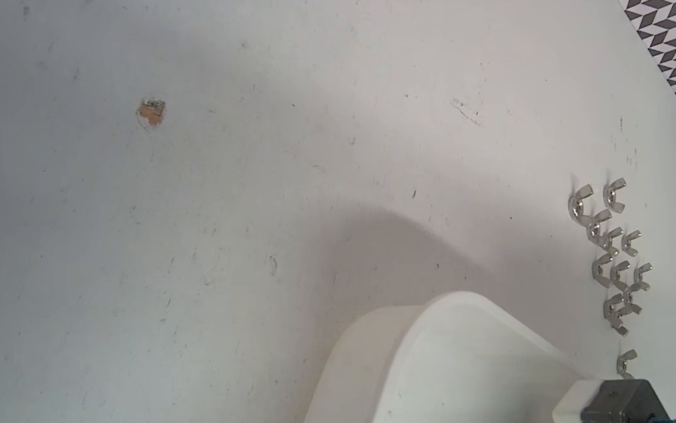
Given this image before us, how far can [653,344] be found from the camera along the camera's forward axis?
0.494 metres

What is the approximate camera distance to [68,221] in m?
0.171

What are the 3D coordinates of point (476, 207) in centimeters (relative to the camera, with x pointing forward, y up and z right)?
(30.8, 0.2, 10.6)

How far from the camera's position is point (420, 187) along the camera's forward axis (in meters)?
0.276

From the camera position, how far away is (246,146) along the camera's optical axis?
0.693ft

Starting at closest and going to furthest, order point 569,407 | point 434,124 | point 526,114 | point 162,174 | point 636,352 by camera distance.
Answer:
point 162,174, point 569,407, point 434,124, point 526,114, point 636,352

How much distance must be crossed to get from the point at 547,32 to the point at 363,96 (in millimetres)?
264

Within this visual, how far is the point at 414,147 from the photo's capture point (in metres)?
0.277

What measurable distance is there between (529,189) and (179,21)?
290 millimetres

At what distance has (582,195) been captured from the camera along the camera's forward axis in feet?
1.317

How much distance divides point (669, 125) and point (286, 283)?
2.297ft

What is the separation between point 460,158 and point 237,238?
0.573 feet

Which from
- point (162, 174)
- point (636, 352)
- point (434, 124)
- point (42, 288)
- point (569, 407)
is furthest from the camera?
point (636, 352)

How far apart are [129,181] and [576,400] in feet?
0.769

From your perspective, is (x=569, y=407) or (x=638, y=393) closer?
(x=638, y=393)

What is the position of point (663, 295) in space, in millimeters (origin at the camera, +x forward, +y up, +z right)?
(528, -108, 448)

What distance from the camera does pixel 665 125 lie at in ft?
1.966

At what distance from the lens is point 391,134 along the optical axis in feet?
0.875

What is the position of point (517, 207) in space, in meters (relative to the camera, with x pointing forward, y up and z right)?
(0.340, 0.003, 0.152)

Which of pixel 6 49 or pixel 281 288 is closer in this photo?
pixel 6 49

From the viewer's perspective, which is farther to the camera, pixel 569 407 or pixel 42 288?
pixel 569 407

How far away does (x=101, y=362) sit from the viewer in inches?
6.82

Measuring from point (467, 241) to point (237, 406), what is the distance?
0.591 ft
